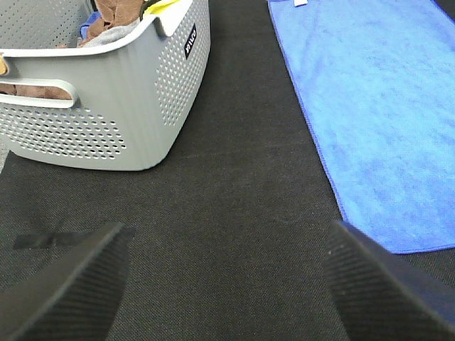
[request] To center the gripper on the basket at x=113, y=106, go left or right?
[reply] Left, I think.
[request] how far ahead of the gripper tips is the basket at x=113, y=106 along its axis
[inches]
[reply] It's 10.6 inches.
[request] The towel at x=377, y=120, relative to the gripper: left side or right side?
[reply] I'm going with right.
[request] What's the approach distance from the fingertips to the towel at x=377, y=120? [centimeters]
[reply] Looks like 38.0 centimeters.
